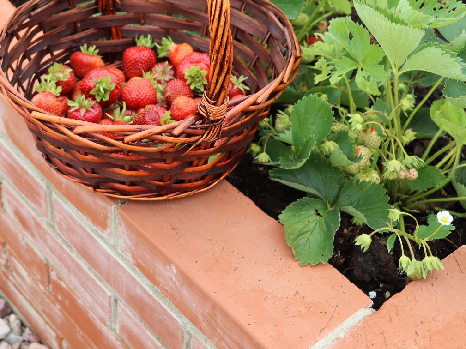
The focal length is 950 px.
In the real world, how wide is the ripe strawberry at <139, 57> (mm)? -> 34
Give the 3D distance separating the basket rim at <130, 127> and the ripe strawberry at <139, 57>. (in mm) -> 218
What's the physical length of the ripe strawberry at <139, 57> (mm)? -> 50
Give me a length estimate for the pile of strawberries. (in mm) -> 213
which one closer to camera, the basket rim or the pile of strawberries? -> basket rim
